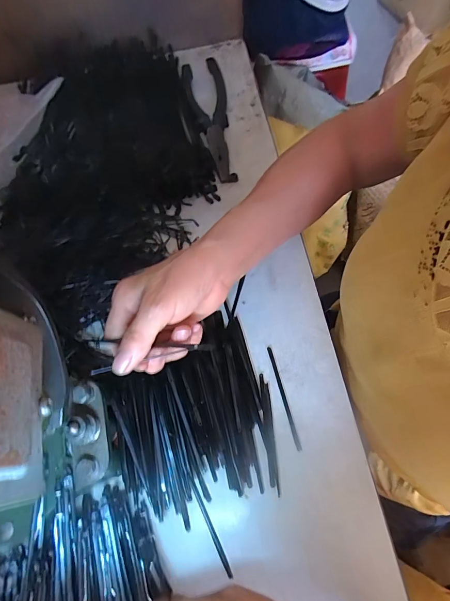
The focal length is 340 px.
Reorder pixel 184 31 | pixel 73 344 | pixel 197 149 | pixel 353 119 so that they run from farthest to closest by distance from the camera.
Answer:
pixel 184 31
pixel 197 149
pixel 73 344
pixel 353 119

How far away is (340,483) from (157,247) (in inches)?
11.82

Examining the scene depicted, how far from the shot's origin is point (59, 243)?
1.220 feet

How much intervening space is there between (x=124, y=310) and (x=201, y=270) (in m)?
0.066

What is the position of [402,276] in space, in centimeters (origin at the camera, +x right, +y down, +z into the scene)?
(12.3, -1.5, 22.4)

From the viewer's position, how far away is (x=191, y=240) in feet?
1.277

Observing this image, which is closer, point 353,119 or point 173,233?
point 353,119

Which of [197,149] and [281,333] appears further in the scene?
[197,149]

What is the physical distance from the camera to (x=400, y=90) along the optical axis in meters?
0.268

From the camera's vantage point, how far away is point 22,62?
0.480m

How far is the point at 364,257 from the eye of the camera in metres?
0.265

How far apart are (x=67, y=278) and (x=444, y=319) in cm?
34.0

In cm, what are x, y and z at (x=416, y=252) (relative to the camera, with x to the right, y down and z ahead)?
(12.6, -3.0, 21.4)

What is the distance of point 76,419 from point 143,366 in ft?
0.233

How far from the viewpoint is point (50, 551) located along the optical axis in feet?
0.858

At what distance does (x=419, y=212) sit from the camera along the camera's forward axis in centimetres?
21.9

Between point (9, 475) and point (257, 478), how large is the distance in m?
0.199

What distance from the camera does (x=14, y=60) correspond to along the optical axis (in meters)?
0.479

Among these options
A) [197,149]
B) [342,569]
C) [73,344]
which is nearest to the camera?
[342,569]

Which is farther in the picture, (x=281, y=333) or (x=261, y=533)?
(x=281, y=333)

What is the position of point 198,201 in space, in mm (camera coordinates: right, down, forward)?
(-27, -110, 406)

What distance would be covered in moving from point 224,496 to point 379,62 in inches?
65.38

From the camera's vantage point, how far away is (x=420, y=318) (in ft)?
0.689
